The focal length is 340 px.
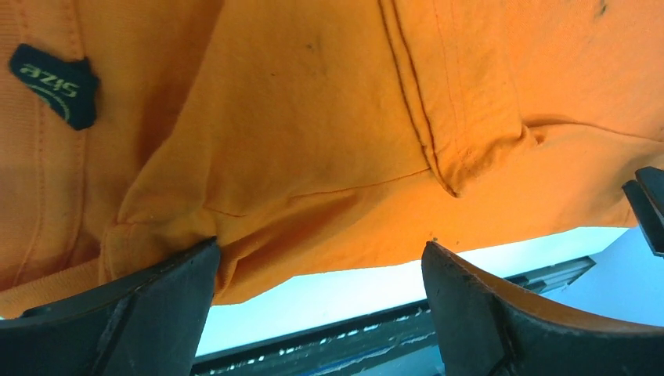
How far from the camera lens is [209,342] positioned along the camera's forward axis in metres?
0.21

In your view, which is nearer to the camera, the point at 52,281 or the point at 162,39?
the point at 162,39

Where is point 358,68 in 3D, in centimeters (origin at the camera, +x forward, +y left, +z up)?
(12.9, -0.8, 4.7)

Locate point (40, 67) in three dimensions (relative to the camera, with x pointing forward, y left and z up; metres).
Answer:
(0.087, 0.078, 0.032)

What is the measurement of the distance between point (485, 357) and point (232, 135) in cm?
10.4

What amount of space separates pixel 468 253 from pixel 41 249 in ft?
1.00

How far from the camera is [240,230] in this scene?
14.5 cm

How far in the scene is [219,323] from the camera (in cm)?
20.0

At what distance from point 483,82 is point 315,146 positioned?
3.47 inches

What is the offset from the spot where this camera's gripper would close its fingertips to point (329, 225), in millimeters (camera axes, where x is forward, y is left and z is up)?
(18, -4, 7)

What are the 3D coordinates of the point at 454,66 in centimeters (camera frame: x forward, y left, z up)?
(14.8, -5.2, 5.5)

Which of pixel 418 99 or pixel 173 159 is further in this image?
pixel 418 99

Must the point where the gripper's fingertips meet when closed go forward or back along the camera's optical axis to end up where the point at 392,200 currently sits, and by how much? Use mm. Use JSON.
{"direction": "forward", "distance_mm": 41}

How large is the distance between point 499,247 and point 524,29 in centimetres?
24.5

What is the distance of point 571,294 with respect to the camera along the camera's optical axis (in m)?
0.71

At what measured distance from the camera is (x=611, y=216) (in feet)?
1.39

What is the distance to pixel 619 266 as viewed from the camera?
650mm

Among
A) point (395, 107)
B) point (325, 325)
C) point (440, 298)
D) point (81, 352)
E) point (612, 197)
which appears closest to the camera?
point (81, 352)

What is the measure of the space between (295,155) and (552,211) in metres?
0.29

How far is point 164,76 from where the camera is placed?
10.3 cm

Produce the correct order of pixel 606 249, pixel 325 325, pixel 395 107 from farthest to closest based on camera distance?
pixel 606 249, pixel 325 325, pixel 395 107

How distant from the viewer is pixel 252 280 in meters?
0.16

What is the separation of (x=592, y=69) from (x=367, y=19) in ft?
0.54

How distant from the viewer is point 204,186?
4.80 inches

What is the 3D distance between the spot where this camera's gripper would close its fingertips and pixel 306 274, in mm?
57

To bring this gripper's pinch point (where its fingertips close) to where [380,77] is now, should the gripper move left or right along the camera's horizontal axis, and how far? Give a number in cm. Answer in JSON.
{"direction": "right", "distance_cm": 2.6}

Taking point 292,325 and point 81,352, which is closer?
point 81,352
